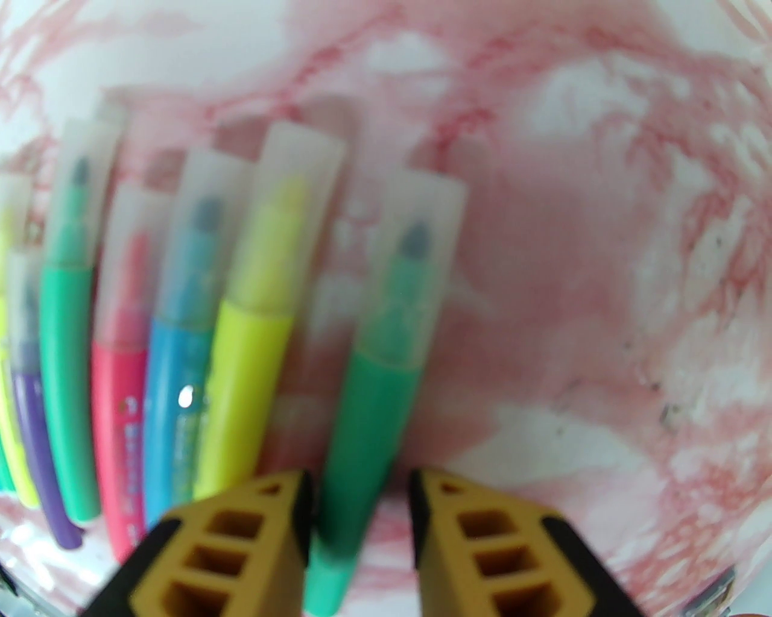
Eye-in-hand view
What's the physical length of the translucent pen cap at pixel (x=422, y=211)?
(A) 1.5 inches
(B) 0.7 inches
A
Please work out how wide the translucent pen cap at pixel (x=422, y=211) is.
0.6 inches.
Please tell me the depth of the yellow pen at pixel (x=298, y=165) as seen from the camera.
(A) 1.6 inches
(B) 3.1 inches
B
What is the depth value of the translucent pen cap at pixel (x=422, y=211)?
(A) 3.1 inches
(B) 5.8 inches
A
